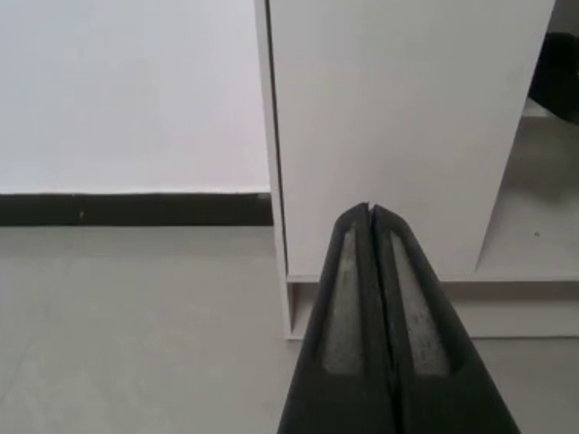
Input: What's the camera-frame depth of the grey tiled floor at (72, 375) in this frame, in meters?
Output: 0.573
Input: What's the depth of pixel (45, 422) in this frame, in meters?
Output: 0.533
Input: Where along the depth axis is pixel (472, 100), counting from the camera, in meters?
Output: 0.384
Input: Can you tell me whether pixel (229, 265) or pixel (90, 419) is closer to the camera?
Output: pixel (90, 419)
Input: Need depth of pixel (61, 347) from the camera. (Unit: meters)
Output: 0.601
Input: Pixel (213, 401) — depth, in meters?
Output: 0.540
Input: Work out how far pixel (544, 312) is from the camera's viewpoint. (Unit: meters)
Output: 0.589
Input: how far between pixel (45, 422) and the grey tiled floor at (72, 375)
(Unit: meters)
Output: 0.057
